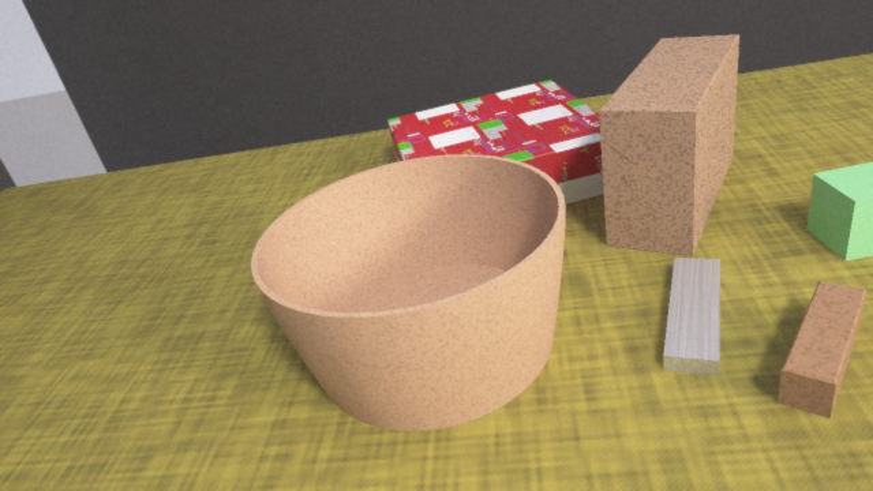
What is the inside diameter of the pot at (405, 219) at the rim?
13.4 centimeters
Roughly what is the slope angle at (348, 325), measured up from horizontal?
85°
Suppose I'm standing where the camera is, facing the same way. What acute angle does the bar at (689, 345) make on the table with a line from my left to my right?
69°
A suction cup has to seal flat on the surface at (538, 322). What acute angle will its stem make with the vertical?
80°
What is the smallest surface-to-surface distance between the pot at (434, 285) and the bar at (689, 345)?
4.7 centimeters
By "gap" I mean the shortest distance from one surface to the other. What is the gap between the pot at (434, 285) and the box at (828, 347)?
8.8 centimeters
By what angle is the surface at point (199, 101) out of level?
90°
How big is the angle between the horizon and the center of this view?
30°
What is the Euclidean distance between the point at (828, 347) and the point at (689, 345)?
5.0 centimeters
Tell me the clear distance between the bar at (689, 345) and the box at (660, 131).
1.3 centimeters
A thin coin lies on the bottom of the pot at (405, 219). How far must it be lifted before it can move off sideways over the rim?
6.2 centimeters
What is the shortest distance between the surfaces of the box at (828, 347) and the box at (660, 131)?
6.7 centimeters
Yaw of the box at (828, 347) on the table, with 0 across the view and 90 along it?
52°
